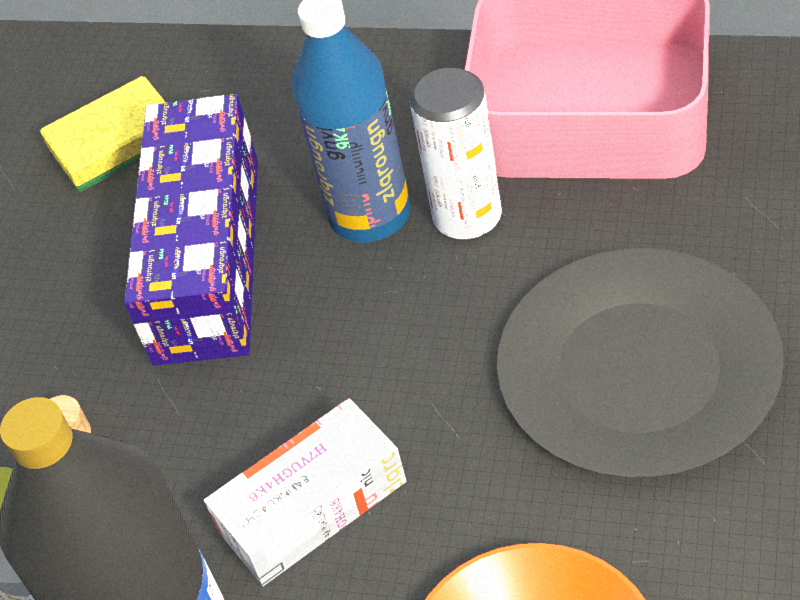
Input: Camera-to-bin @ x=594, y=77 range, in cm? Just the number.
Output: 126
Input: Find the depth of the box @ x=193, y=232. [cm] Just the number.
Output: 112
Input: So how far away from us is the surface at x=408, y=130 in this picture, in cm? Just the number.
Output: 126
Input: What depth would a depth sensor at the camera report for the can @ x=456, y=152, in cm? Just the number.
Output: 110
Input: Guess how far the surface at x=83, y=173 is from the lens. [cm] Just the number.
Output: 126
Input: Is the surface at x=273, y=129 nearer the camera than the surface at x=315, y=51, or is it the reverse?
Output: surface at x=315, y=51
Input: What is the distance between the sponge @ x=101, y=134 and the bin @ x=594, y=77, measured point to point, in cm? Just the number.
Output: 40
